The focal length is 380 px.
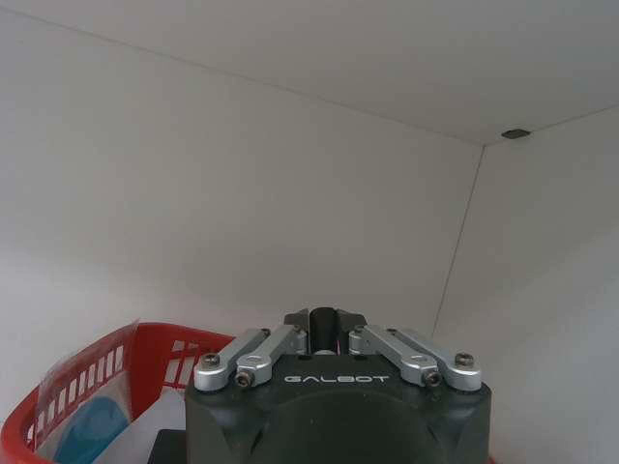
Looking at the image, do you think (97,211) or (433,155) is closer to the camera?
(97,211)

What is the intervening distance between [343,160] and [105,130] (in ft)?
0.659

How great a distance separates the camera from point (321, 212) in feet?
1.103

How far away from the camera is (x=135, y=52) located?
30.7 cm

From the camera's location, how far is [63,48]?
29.9 cm

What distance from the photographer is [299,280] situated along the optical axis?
0.338 metres

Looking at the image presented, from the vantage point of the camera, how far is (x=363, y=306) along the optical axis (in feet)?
1.131

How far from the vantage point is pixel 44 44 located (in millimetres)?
297

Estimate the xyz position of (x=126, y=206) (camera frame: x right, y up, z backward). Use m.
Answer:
(-0.150, 0.023, -0.316)

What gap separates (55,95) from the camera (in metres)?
0.302

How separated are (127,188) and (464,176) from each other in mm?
298

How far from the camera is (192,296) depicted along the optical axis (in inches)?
12.99

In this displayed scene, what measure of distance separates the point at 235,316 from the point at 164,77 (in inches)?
8.33

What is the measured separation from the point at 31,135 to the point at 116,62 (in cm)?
9.0

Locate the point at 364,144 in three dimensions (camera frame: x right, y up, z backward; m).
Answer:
(0.053, 0.080, -0.337)

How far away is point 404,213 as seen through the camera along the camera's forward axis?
34.5 centimetres

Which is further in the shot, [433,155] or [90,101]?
[433,155]

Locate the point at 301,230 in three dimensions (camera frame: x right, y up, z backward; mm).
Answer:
(-3, 3, -336)

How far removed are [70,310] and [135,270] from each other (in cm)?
6.5

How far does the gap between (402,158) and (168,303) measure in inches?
9.61
